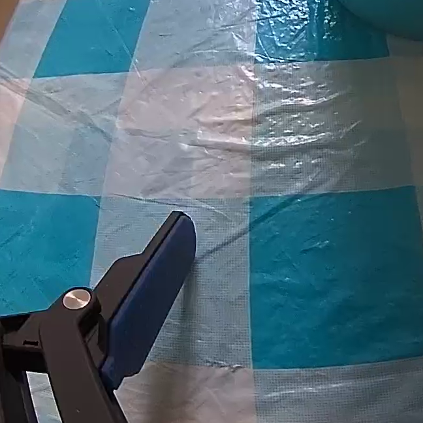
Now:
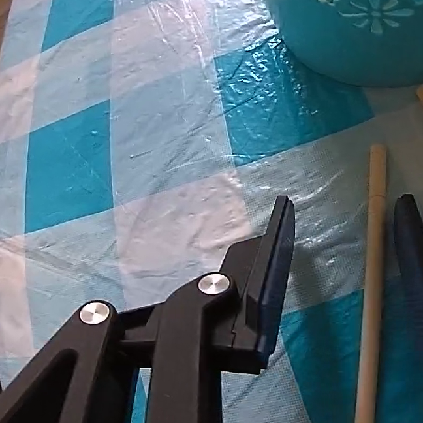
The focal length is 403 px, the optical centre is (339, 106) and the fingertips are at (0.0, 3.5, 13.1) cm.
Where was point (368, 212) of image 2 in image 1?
[361, 129]
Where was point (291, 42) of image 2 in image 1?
out of view
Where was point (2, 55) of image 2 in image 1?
out of view
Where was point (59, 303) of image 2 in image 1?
[43, 144]
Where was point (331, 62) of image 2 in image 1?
[365, 2]
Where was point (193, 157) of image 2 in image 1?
[218, 47]
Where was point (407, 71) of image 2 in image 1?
out of view
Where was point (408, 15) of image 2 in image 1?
out of view
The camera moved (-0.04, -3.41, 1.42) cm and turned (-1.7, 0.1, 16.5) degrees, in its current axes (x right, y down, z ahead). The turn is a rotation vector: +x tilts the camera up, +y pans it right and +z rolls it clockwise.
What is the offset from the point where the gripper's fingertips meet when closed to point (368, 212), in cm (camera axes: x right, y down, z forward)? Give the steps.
Match in image 1: (361, 129)
Lens distortion: small
With the camera's turn undone = (361, 129) rotated by (1.7, -0.1, -16.5) degrees = (364, 110)
Disparity in y = 110 - 212 = -102 px
Pixels from centre = 110 - 106 = 4 px
Depth = (focal length * move down - pixels from centre * move ahead) / disparity = (403 * (-3.41) - 4 * 1.42) / (-102) = (-1374.23 - 5.68) / (-102) = -1379.91 / (-102) = 13.5 cm
Right of the camera: about 1.0 cm
Down from the camera: about 3.7 cm
Offset = (right, down, depth) - fingertips = (1.0, 3.7, 13.5) - (0.0, 3.5, 13.1) = (1.0, 0.2, 0.4) cm
Between the fingers? yes
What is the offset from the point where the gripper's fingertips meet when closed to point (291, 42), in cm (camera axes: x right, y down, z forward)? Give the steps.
Match in image 1: out of view, so can't triangulate
Depth by eye: about 15.6 cm
Right of the camera = (x - centre x) * depth / focal length = (291 - 339) * 15.6 / 403 = -1.9 cm
Down from the camera = (y - centre y) * depth / focal length = (42 - 106) * 15.6 / 403 = -2.5 cm
Offset = (right, down, depth) - fingertips = (-1.9, -2.5, 15.6) - (0.0, 3.5, 13.1) = (-1.9, -6.0, 2.5) cm
Between the fingers? no
